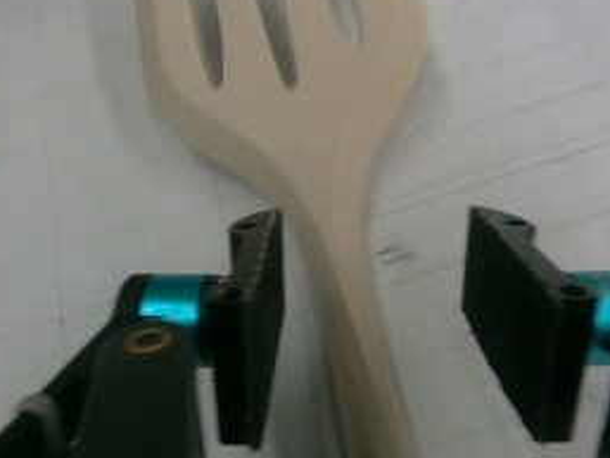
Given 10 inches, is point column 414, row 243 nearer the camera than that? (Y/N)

Y

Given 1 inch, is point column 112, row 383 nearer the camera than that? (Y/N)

N

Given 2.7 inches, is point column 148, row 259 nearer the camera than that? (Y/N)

N

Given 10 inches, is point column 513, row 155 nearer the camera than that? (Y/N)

Y

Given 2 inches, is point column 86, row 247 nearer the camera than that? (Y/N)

N

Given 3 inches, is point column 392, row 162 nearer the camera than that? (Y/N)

N

